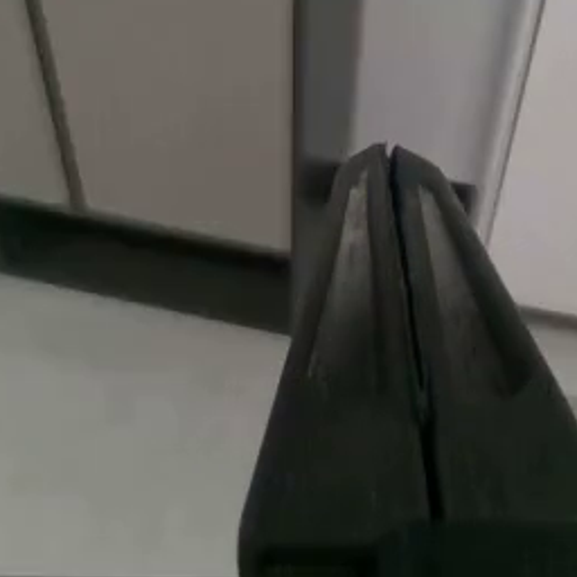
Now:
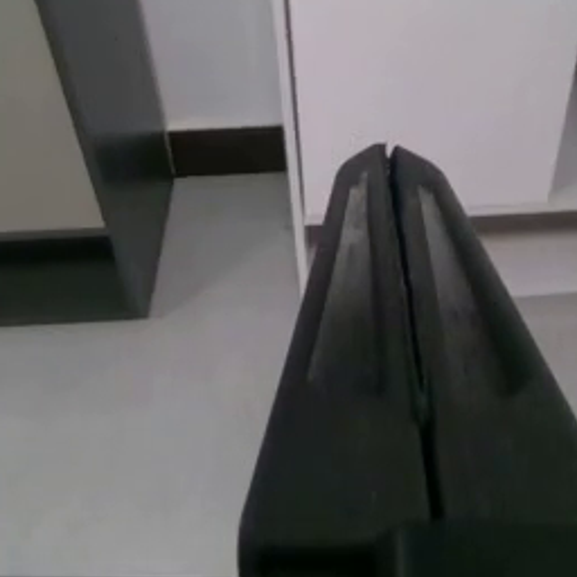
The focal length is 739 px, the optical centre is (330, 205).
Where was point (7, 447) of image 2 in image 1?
[161, 424]
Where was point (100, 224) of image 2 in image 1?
[286, 246]
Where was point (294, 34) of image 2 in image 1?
[519, 132]
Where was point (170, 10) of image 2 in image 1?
[388, 53]
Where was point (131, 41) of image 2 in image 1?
[348, 79]
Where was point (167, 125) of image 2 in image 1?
[355, 153]
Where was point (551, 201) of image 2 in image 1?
out of view
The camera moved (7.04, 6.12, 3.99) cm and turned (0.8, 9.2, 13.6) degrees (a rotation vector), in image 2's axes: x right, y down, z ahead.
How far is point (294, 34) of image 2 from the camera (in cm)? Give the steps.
Same point in image 1: (519, 132)
Lens distortion: small
Corrected for the turn = (519, 132) rotated by (-0.8, -9.2, -13.6) degrees = (377, 117)
Parallax in x = 377 - 294 = 83 px
Pixels from centre = 377 - 330 = 47 px
Depth = (focal length × move right - pixels from centre × move ahead) / parallax = (739 × 7.04 - 47 × 3.99) / 83 = (5202.56 - 187.53) / 83 = 5015.03 / 83 = 60.4 cm
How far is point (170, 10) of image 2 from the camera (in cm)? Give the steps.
Same point in image 1: (388, 53)
Lens distortion: small
Corrected for the turn = (388, 53) rotated by (-0.8, -9.2, -13.6) degrees = (234, 68)
Parallax in x = 234 - 170 = 64 px
Pixels from centre = 234 - 330 = -96 px
Depth = (focal length × move right - pixels from centre × move ahead) / parallax = (739 × 7.04 - (-96) × 3.99) / 64 = (5202.56 - (-383.04)) / 64 = 5585.6 / 64 = 87.3 cm
